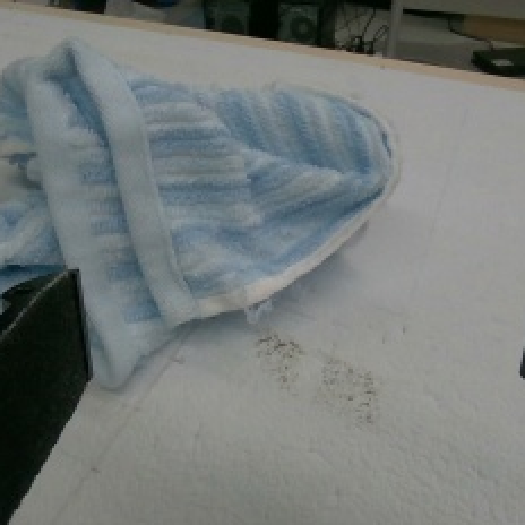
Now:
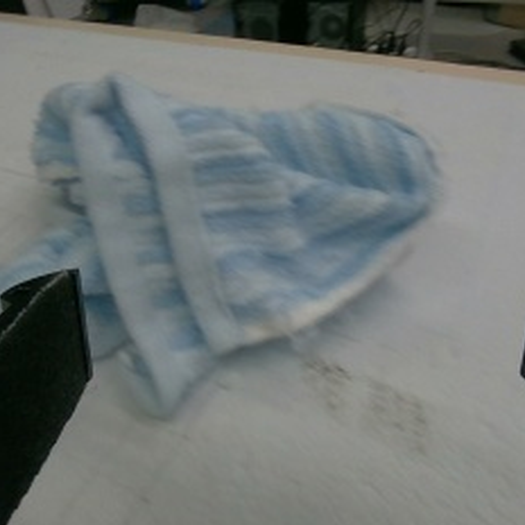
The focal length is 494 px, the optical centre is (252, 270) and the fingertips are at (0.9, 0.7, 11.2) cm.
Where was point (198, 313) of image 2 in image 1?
[152, 285]
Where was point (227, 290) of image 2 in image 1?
[183, 263]
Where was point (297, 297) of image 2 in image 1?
[253, 272]
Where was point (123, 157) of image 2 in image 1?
[79, 124]
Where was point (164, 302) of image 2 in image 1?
[118, 273]
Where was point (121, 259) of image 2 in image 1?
[75, 228]
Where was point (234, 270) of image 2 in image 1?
[190, 243]
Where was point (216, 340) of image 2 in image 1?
[171, 313]
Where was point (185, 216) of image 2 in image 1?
[142, 187]
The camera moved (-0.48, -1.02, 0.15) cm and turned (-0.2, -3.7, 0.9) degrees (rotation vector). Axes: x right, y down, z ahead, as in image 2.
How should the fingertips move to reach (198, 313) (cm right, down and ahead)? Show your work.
Match in image 1: (152, 285)
Lens distortion: small
Without the rotation = (152, 285) rotated by (0.2, 3.7, -0.9) degrees = (185, 284)
Shift in y = 284 - 313 = -29 px
Pixels from centre = 284 - 270 = 14 px
Depth = (focal length * move down - pixels from centre * move ahead) / shift = (494 * (-1.02) - 14 * 0.15) / (-29) = (-503.88 - 2.1) / (-29) = -505.98 / (-29) = 17.4 cm
Right of the camera = (x - centre x) * depth / focal length = (198 - 252) * 17.4 / 494 = -1.9 cm
Down from the camera = (y - centre y) * depth / focal length = (313 - 270) * 17.4 / 494 = 1.5 cm
Offset = (right, down, depth) - fingertips = (-1.9, 1.5, 17.4) - (0.9, 0.7, 11.2) = (-2.8, 0.8, 6.2) cm
If I closed now, would that point be between the fingertips? no
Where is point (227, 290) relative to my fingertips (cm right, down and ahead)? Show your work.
Match in image 1: (183, 263)
Lens distortion: small
Without the rotation = (183, 263) rotated by (0.2, 3.7, -0.9) degrees = (215, 262)
Shift in y = 262 - 290 = -28 px
Pixels from centre = 262 - 270 = -8 px
Depth = (focal length * move down - pixels from centre * move ahead) / shift = (494 * (-1.02) - (-8) * 0.15) / (-28) = (-503.88 - (-1.2)) / (-28) = -502.68 / (-28) = 18.0 cm
Right of the camera = (x - centre x) * depth / focal length = (227 - 252) * 18.0 / 494 = -0.9 cm
Down from the camera = (y - centre y) * depth / focal length = (290 - 270) * 18.0 / 494 = 0.7 cm
Offset = (right, down, depth) - fingertips = (-0.9, 0.7, 18.0) - (0.9, 0.7, 11.2) = (-1.8, 0.0, 6.8) cm
If I closed now, would that point be between the fingertips? no
